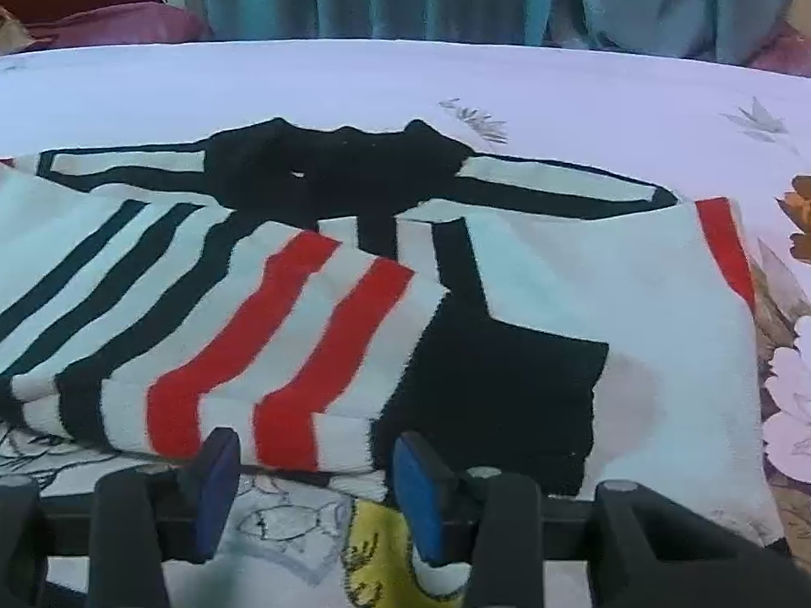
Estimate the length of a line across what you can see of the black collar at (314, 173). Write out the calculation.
Physical size ≈ 14.4 cm
Edge pixels: (205, 172), (455, 175)
Apparent size = √((455 − 205)² + (175 − 172)²) = 250 px
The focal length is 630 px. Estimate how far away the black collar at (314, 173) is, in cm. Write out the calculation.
Distance from the camera = focal length × physical size ÷ apparent size = 630 × 14.4 ÷ 250 = 36.3 cm
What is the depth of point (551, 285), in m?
0.262
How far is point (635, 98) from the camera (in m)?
0.404
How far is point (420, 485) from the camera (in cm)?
10.7
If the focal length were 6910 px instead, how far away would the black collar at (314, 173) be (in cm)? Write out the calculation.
Distance from the camera = focal length × physical size ÷ apparent size = 6910 × 14.4 ÷ 250 = 398.0 cm
